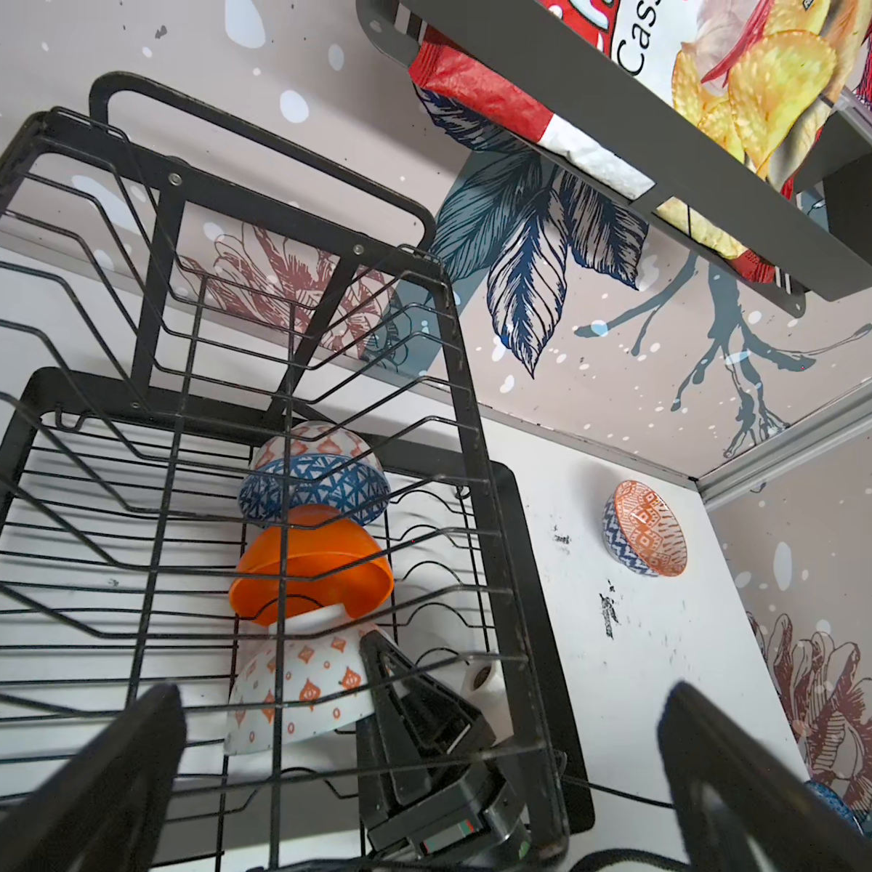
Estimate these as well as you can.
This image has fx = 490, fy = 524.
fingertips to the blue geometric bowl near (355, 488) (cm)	27.9
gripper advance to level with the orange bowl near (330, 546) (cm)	18.9
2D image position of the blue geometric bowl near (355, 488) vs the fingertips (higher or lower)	higher
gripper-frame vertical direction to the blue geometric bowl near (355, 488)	down
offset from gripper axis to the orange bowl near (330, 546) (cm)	5.3 left; 11.9 down
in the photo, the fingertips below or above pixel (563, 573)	below
